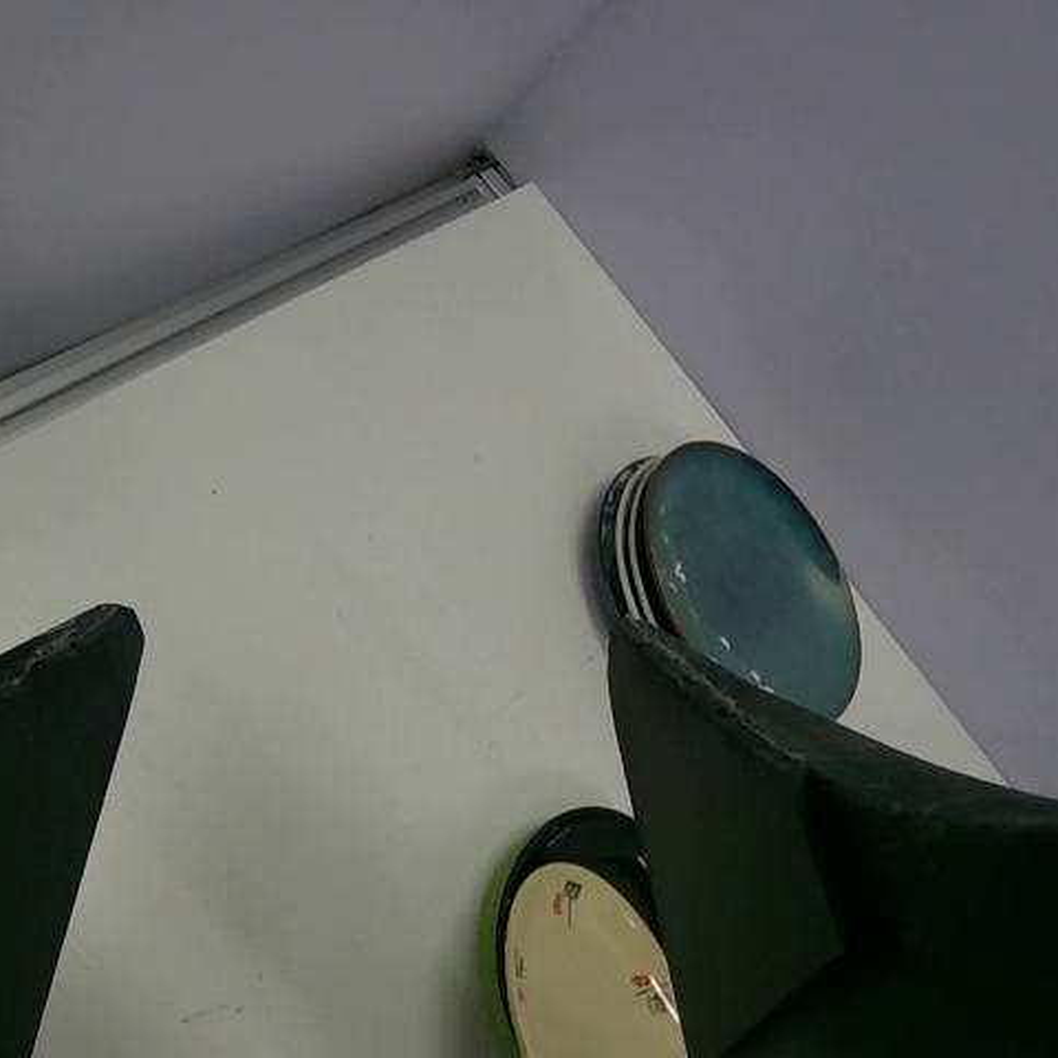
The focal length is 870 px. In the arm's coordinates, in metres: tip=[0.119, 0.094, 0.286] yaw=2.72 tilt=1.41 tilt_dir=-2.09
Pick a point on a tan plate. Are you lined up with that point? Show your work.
Tan plate: pixel (587, 968)
Spot straight below the gripper: (37, 846)
Error right in the image ≈ 0.296 m
Error up in the image ≈ -0.037 m
Image right, in the arm's axes = (cos(yaw), sin(yaw)) = (cos(2.72), sin(2.72)) = (-0.912, 0.409)
Image up, in the arm's axes = (-sin(yaw), cos(yaw)) = (-0.409, -0.912)
Move = error right × image right + error up × image up = 0.296 × (-0.912, 0.409) + (-0.037) × (-0.409, -0.912) = (-0.255, 0.155) m
New position = tip + move = (0.119, 0.094) + (-0.255, 0.155) = (-0.136, 0.249) m
Length of the move = √((-0.255)² + 0.155²) = 0.298 m
Lined up (within 0.02 m)? 0.298 ≥ 0.02, so no
